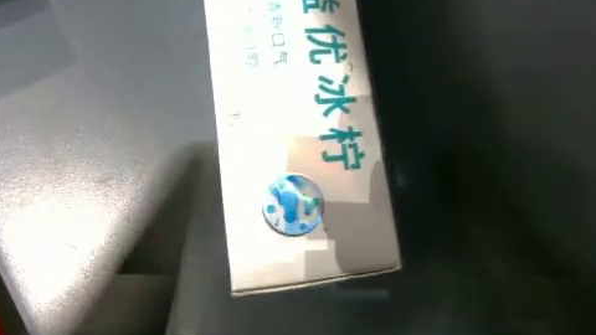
Prompt: The spot at pixel (58, 165): less than 300 mm from camera?
Response: Yes

Prompt: Which one is farther, camera-wise: the spot at pixel (133, 5) or the spot at pixel (448, 262)?
Response: The spot at pixel (133, 5)

Prompt: Depth estimate for the spot at pixel (551, 148), please.
Response: Roughly 160 mm

Prompt: How much distance separates the camera from the spot at pixel (497, 86)?
Response: Roughly 161 mm

Prompt: Tell me the distance from the viewpoint to the spot at pixel (405, 149).
Response: Roughly 152 mm

Prompt: If you measured straight from the spot at pixel (497, 86) to the spot at pixel (448, 262) with a ruler, what would you get?
Response: Roughly 85 mm

Prompt: Measure how far the spot at pixel (133, 5) and the spot at pixel (169, 140) are from each other.
Response: Roughly 54 mm

